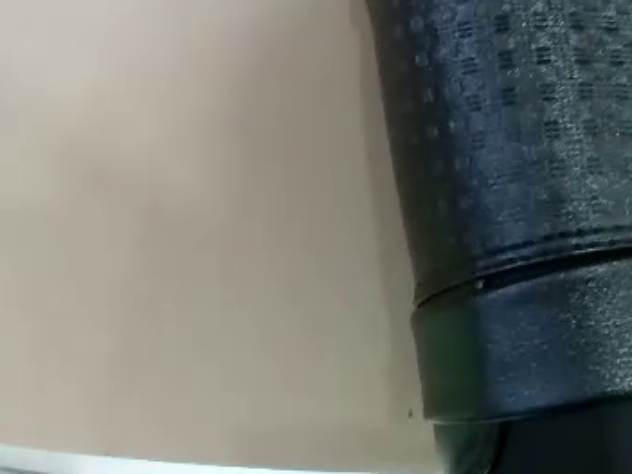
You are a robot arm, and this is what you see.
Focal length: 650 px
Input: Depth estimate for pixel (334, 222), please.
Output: approximately 17.5 centimeters
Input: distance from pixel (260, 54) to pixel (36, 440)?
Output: approximately 15.9 centimeters
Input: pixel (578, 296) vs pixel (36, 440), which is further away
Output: pixel (36, 440)
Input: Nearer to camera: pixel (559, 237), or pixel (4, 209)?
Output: pixel (559, 237)
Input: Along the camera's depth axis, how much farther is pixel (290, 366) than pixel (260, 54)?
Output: approximately 4.2 centimeters
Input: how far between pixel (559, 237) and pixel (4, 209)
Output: approximately 15.0 centimeters
